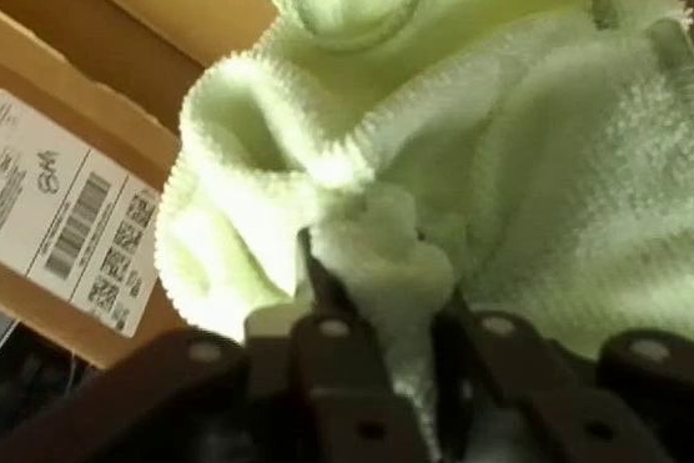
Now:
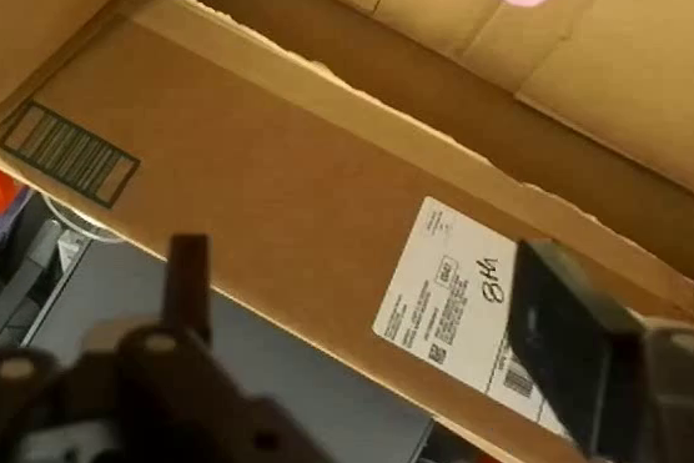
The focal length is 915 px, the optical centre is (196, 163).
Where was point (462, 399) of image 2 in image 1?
[2, 280]
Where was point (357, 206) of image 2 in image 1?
out of view
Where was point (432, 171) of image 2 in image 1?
[6, 63]
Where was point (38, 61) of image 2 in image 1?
out of view
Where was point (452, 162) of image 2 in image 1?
[28, 56]
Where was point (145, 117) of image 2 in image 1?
out of view
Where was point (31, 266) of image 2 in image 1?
out of view
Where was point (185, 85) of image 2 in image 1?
out of view
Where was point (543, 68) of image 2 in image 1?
out of view
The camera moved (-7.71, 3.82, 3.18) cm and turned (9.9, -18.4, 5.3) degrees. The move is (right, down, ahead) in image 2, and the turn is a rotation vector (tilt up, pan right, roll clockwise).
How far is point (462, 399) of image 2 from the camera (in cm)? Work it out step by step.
In image 1: (2, 280)
Lens distortion: small
Corrected for the turn = (2, 280) rotated by (-9.9, 18.4, -5.3) degrees = (317, 449)
Shift in x = 317 − 462 = -145 px
Pixels from centre = 317 − 196 = 121 px
Depth = (focal length × move right − pixels from centre × move ahead) ÷ shift = (915 × (-7.71) − 121 × 3.18) ÷ (-145) = (-7054.65 − 384.78) ÷ (-145) = -7439.43 ÷ (-145) = 51.3 cm
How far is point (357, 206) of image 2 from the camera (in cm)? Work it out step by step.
In image 1: out of view, so can't triangulate
Depth by eye ≈ 55.2 cm
